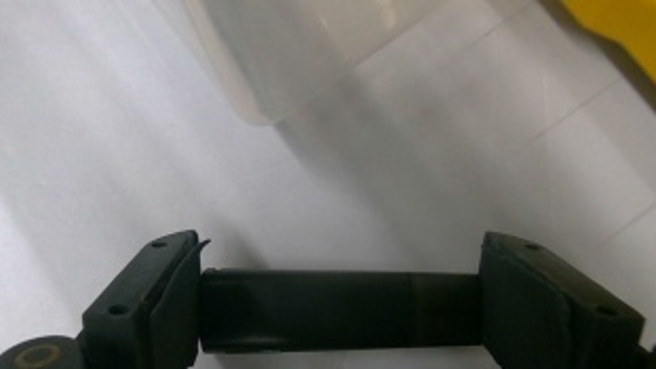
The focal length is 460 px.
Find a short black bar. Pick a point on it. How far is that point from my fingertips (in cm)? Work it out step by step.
Where the fingertips would meet: at (339, 279), depth ≈ 11.2 cm
Short black bar: at (268, 311), depth ≈ 8.9 cm
Ahead = object depth − fingertip depth = 8.9 − 11.2 = -2.3 cm
Right of the fingertips ≈ -1.5 cm
Down from the fingertips ≈ 0.5 cm
Straight-line distance = √(ahead² + right² + down²) = √((-2.3)² + (-1.5)² + 0.5²) = 2.8 cm
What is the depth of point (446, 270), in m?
0.113
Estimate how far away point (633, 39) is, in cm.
10.5
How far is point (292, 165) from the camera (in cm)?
11.8
